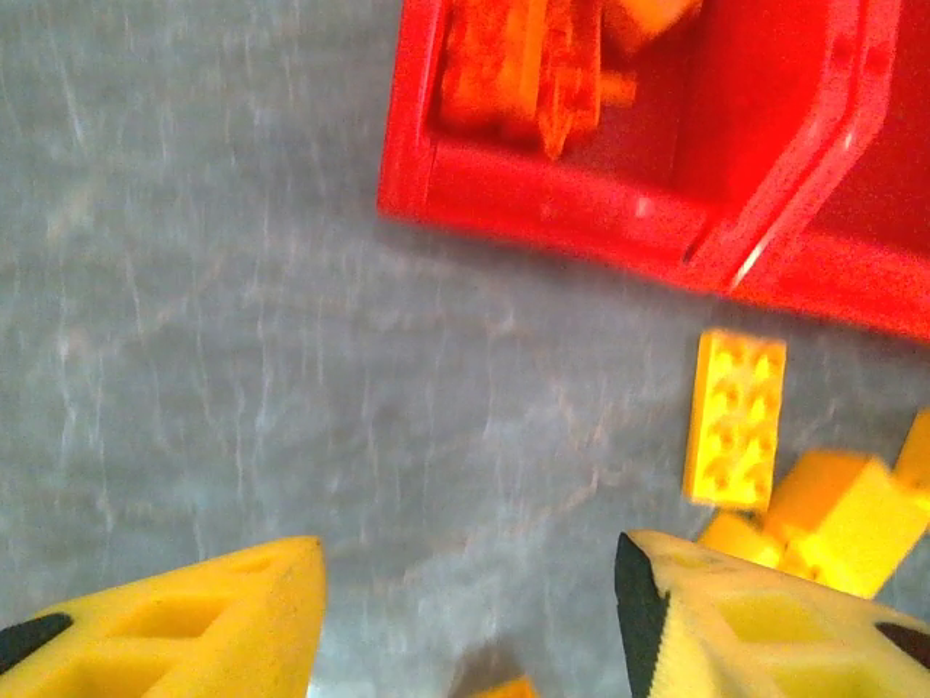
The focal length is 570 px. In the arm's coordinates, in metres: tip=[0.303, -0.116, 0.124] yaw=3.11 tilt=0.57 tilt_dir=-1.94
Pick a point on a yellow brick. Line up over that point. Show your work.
Yellow brick: pixel (741, 370)
Going straight down, the gripper lands at: (404, 474)
Gap right in the image ≈ 0.128 m
Gap up in the image ≈ 0.035 m
Image right, in the arm's axes = (cos(yaw), sin(yaw)) = (cos(3.11), sin(3.11)) = (-1.000, 0.032)
Image up, in the arm's axes = (-sin(yaw), cos(yaw)) = (-0.032, -1.000)
Move = gap right × image right + gap up × image up = 0.128 × (-1.000, 0.032) + 0.035 × (-0.032, -1.000) = (-0.129, -0.031) m
Target = tip + move = (0.303, -0.116) + (-0.129, -0.031) = (0.174, -0.147) m
Length of the move = √((-0.129)² + (-0.031)²) = 0.133 m
Lined up before moving (within 0.02 m)? 0.133 ≥ 0.02, so no
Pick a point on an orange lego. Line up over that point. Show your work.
Orange lego: pixel (634, 22)
Going straight down, the gripper lands at: (404, 474)
Gap right in the image ≈ 0.077 m
Gap up in the image ≈ 0.153 m
Image right, in the arm's axes = (cos(yaw), sin(yaw)) = (cos(3.11), sin(3.11)) = (-1.000, 0.032)
Image up, in the arm's axes = (-sin(yaw), cos(yaw)) = (-0.032, -1.000)
Move = gap right × image right + gap up × image up = 0.077 × (-1.000, 0.032) + 0.153 × (-0.032, -1.000) = (-0.082, -0.151) m
Target = tip + move = (0.303, -0.116) + (-0.082, -0.151) = (0.221, -0.267) m
Length of the move = √((-0.082)² + (-0.151)²) = 0.172 m
Lined up before moving (within 0.02 m)? 0.172 ≥ 0.02, so no
